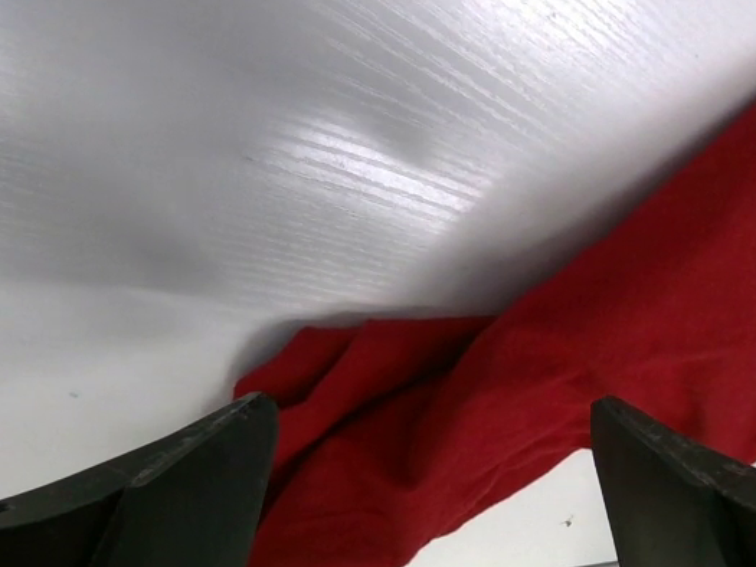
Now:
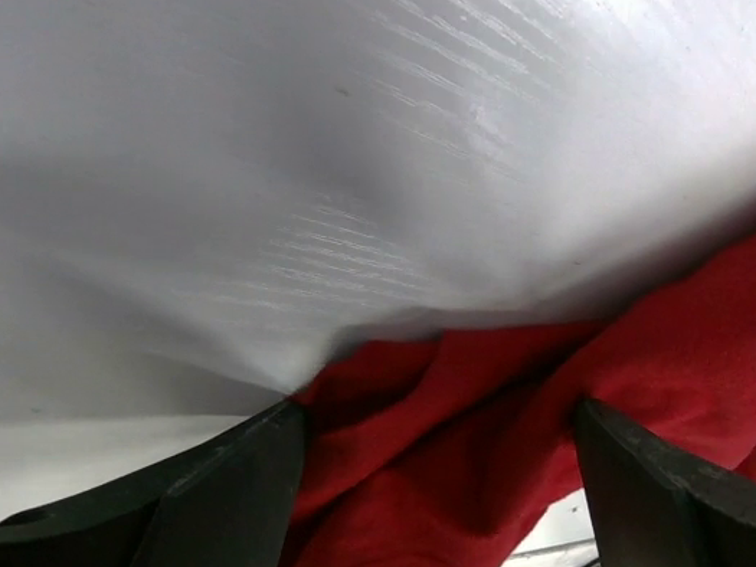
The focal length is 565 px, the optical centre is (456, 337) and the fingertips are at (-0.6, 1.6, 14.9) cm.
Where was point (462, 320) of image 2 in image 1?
[383, 314]
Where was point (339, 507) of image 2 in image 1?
[300, 468]
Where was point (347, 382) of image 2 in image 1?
[290, 366]
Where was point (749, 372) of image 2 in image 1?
[608, 334]
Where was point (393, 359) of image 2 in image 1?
[325, 343]
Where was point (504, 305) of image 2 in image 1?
[418, 301]
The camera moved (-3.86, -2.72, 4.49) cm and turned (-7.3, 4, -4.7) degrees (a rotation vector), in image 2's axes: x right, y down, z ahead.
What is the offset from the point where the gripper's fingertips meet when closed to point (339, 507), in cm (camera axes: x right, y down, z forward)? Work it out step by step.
In image 1: (300, 468)
Lens distortion: small
Corrected for the turn = (300, 468) rotated by (7.3, -4, 4.7) degrees = (253, 381)
Disparity in y = 381 - 507 = -126 px
Pixels from centre = 381 - 337 = 44 px
Depth = (focal length * move down - pixels from centre * move ahead) / disparity = (565 * (-2.72) - 44 * 4.49) / (-126) = (-1536.8 - 197.56) / (-126) = -1734.36 / (-126) = 13.8 cm
Right of the camera = (x - centre x) * depth / focal length = (339 - 456) * 13.8 / 565 = -2.9 cm
Down from the camera = (y - centre y) * depth / focal length = (507 - 337) * 13.8 / 565 = 4.2 cm
From the fingertips = (right, down, depth) - fingertips = (-2.9, 4.2, 13.8) - (-0.6, 1.6, 14.9) = (-2.3, 2.6, -1.1) cm
Would closing now pinch that exact spot? maybe
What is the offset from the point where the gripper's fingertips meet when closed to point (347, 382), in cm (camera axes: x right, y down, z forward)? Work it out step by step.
In image 1: (290, 366)
Lens distortion: small
Corrected for the turn = (290, 366) rotated by (7.3, -4, 4.7) degrees = (247, 278)
Disparity in y = 278 - 382 = -104 px
Pixels from centre = 278 - 337 = -59 px
Depth = (focal length * move down - pixels from centre * move ahead) / disparity = (565 * (-2.72) - (-59) * 4.49) / (-104) = (-1536.8 - (-264.91)) / (-104) = -1271.89 / (-104) = 12.2 cm
Right of the camera = (x - centre x) * depth / focal length = (347 - 456) * 12.2 / 565 = -2.4 cm
Down from the camera = (y - centre y) * depth / focal length = (382 - 337) * 12.2 / 565 = 1.0 cm
From the fingertips = (right, down, depth) - fingertips = (-2.4, 1.0, 12.2) - (-0.6, 1.6, 14.9) = (-1.8, -0.6, -2.7) cm
Would closing now pinch that exact spot? no
